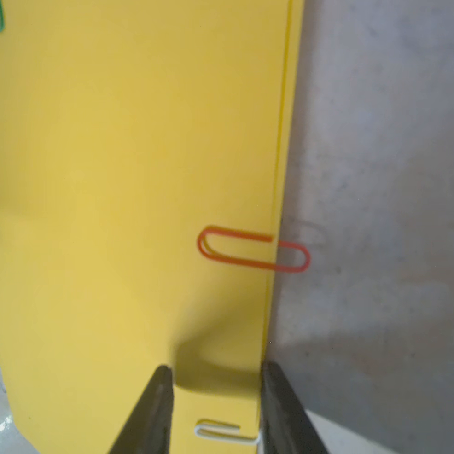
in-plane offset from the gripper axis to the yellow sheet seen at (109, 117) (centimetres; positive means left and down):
3.2, -6.7
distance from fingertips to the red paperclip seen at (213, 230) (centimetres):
4.3
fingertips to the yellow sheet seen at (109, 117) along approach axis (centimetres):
2.5
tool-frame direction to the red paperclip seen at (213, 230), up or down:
up
